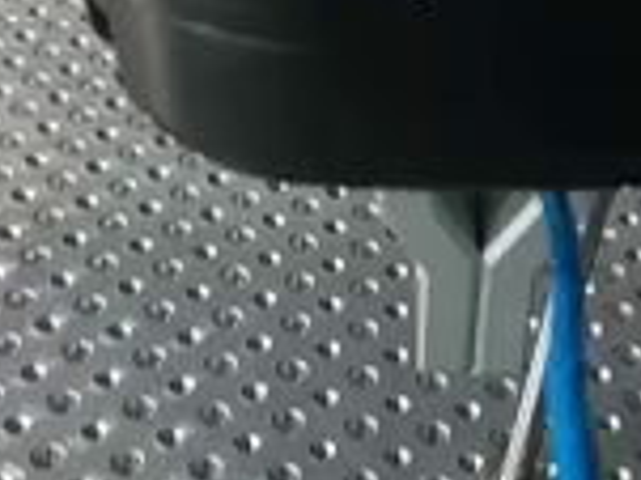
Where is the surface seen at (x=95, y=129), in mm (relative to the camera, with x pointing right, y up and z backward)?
(-77, 38, -450)

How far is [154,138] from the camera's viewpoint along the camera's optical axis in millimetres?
450

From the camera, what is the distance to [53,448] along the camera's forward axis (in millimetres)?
332

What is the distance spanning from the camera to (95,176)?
0.427 meters

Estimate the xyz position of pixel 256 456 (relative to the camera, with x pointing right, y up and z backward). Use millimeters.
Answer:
(-17, -57, -335)

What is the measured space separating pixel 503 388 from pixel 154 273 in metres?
0.110

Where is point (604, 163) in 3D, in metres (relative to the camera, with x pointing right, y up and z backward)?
(0.020, 0.005, -0.090)

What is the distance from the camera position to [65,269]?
0.389 meters

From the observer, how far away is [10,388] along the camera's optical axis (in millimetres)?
347

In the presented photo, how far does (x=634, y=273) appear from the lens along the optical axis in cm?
41.2

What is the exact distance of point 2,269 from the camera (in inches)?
15.23

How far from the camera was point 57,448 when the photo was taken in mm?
332

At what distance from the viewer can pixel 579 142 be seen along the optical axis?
89mm
